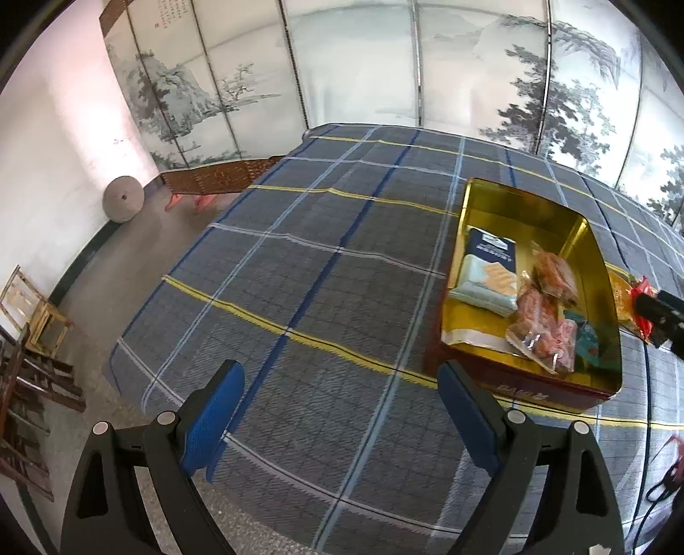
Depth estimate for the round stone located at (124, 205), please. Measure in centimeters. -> About 180.9 centimetres
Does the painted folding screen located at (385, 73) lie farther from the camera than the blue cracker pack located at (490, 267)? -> Yep
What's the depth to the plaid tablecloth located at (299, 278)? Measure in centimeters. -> About 27.0 centimetres
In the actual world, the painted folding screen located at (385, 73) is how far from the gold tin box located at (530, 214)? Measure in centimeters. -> About 88.9 centimetres
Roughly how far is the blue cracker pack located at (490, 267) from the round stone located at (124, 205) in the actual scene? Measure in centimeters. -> About 285.8 centimetres
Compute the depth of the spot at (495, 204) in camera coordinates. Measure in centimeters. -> About 28.2 centimetres
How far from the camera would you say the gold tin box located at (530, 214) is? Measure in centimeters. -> About 26.4 centimetres
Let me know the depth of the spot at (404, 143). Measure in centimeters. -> About 46.6 centimetres
